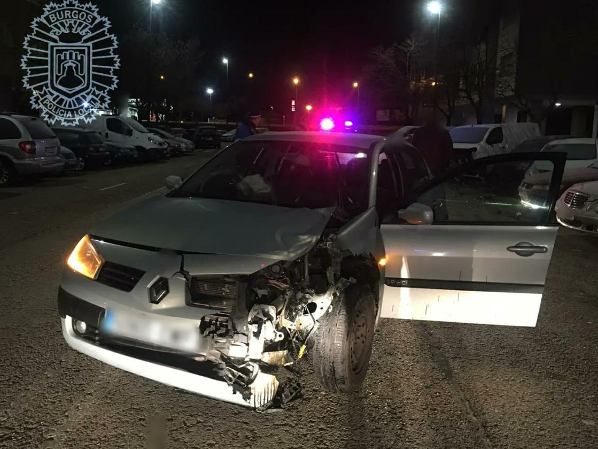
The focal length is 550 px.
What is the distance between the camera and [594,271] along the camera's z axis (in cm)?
650

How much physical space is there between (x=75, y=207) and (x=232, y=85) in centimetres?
5916

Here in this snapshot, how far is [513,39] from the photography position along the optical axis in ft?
94.5

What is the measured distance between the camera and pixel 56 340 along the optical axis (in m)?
4.14

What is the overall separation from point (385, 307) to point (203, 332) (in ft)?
4.99

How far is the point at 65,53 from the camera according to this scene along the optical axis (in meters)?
29.6

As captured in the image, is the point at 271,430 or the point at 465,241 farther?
the point at 465,241

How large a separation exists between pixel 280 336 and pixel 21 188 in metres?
12.3

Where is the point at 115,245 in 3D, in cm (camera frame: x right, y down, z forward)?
(-108, 12, 324)

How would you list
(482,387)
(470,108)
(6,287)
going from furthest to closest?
(470,108)
(6,287)
(482,387)

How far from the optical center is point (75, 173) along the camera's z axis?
55.3 feet

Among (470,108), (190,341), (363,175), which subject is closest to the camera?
(190,341)

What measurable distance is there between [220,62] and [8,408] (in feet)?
205

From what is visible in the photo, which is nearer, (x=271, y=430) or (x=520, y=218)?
(x=271, y=430)

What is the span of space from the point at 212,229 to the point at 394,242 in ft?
4.31

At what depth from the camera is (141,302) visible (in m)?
2.90

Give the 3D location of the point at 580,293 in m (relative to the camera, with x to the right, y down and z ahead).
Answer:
(2.94, 0.71, 5.66)

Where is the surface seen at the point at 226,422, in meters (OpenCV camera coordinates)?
(-0.41, 1.12, 3.09)

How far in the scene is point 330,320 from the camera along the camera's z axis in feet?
10.2

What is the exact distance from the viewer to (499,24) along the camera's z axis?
3208 cm

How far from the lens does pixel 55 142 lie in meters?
14.1

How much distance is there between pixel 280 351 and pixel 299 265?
0.57m

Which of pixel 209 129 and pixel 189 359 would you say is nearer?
pixel 189 359
